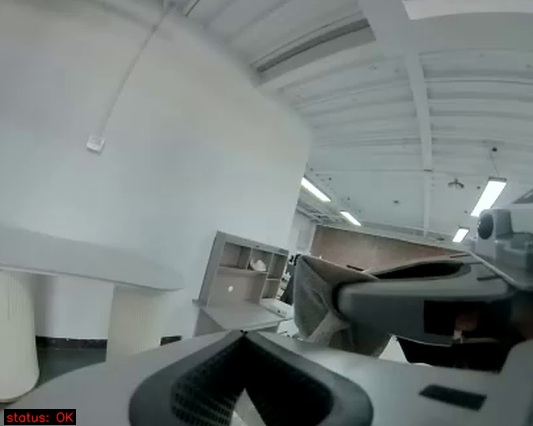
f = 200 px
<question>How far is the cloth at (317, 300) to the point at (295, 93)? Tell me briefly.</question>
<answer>Close to 2405 mm.</answer>
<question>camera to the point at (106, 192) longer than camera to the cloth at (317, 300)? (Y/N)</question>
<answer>Y</answer>
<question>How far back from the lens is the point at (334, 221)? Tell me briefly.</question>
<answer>6172 mm, roughly.</answer>
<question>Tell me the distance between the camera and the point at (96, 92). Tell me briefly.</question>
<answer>883 mm, roughly.</answer>
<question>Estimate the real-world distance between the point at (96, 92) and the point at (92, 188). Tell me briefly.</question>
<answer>I get 606 mm.</answer>
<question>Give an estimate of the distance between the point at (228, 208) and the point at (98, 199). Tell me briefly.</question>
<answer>Around 987 mm.</answer>
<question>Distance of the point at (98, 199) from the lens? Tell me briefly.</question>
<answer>Depth: 956 mm.</answer>
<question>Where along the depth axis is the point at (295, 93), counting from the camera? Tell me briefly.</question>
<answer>That's 2078 mm.</answer>
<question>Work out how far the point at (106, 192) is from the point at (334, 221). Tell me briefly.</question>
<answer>About 6050 mm, straight-line.</answer>
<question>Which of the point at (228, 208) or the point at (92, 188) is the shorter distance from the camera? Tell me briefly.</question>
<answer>That's the point at (92, 188).</answer>
